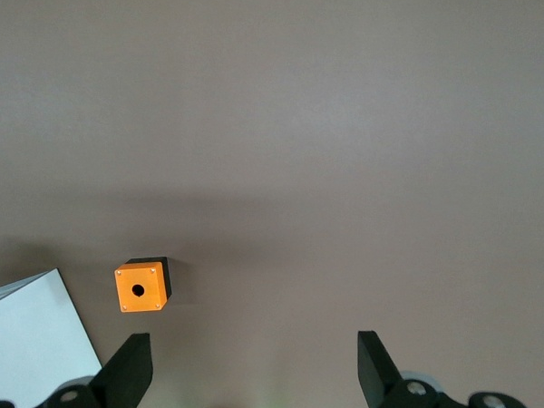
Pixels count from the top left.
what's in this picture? A plain greyish-brown surface with a small orange and black block, a pale flat-sided object at the left edge, and two dark gripper fingers at the bottom.
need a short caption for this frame Wrist camera view of a tabletop
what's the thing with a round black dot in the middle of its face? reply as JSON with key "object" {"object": "orange and black block"}
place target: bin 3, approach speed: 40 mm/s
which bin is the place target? bin 3
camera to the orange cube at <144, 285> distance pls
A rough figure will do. 60 centimeters
